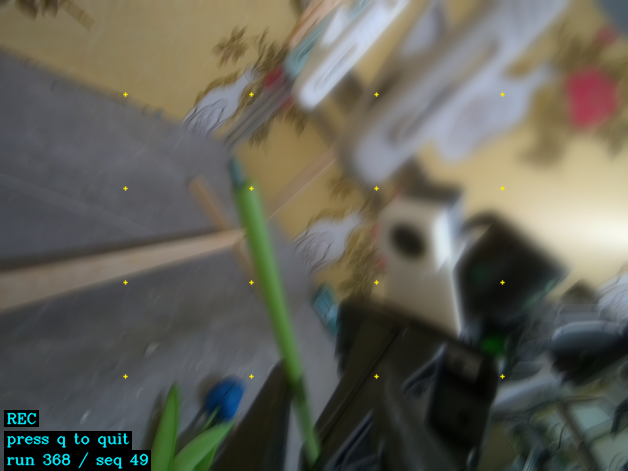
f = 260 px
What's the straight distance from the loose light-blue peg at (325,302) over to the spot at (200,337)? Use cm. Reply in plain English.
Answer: It comes to 38.0 cm.
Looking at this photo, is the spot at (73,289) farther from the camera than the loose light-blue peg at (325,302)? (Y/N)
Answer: N
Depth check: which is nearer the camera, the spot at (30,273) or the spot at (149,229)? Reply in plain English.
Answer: The spot at (30,273) is nearer.
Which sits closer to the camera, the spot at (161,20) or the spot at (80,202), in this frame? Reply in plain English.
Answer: The spot at (80,202) is closest.
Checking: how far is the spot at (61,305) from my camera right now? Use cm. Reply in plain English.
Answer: It's roughly 24.9 cm from the lens.
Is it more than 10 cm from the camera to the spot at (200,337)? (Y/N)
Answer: Y
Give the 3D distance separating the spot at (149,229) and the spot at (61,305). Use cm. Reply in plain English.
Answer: About 14.3 cm apart.
